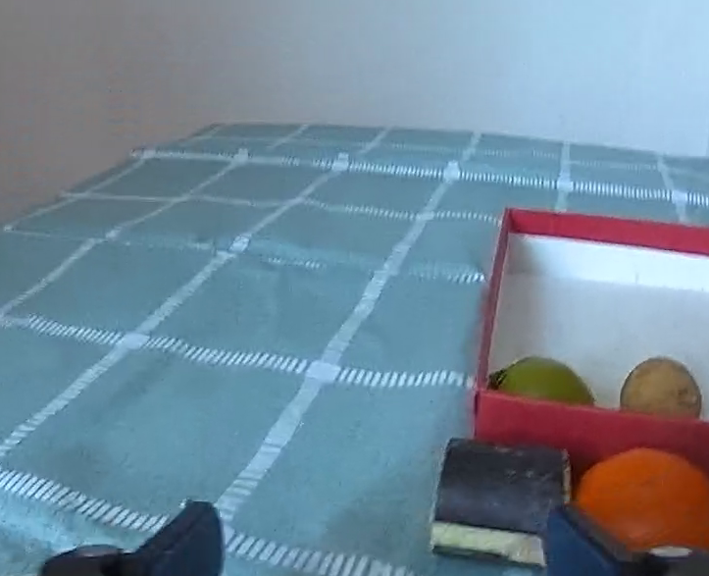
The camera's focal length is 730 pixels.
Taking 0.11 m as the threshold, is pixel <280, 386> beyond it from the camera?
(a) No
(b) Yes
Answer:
b
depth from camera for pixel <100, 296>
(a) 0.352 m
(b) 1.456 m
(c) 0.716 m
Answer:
a
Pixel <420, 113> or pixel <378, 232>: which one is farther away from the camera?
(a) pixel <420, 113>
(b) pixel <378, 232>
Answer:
a
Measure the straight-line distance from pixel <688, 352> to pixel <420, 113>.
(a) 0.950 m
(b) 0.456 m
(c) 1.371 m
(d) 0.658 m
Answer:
d
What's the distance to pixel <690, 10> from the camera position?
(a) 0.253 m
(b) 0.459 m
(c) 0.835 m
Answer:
c
